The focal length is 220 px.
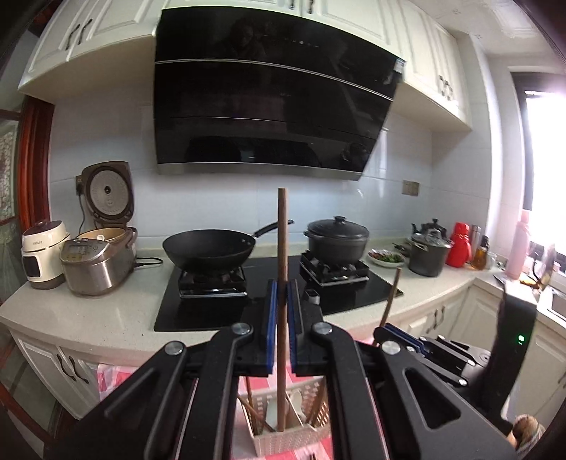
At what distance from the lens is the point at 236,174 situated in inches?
35.78

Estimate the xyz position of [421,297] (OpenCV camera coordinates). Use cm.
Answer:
(50.1, 23.3, 64.6)

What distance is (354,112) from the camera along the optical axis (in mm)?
728

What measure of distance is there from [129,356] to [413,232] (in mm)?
1367

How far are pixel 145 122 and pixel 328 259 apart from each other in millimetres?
940

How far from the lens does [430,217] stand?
1.31 m

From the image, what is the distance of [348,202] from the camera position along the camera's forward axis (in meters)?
1.11

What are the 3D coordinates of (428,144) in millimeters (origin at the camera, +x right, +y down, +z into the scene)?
(1029, -620, 1196)

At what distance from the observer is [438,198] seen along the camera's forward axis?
4.031 ft

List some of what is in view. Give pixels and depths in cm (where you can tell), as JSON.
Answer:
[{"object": "upright wooden chopstick", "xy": [281, 282]}, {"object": "black hob", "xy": [266, 274]}, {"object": "lidded pot", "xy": [336, 241], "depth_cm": 70.2}, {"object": "wok", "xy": [208, 248], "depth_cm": 77.6}, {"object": "white slotted utensil basket", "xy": [287, 437]}]

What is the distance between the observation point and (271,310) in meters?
0.09

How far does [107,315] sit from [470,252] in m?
1.56

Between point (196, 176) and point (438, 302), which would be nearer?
point (438, 302)

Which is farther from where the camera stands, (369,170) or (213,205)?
(369,170)

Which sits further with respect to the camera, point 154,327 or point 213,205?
point 213,205

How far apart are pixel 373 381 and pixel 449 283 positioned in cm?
98.0

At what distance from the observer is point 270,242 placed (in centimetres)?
104.1

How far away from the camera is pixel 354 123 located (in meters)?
0.77
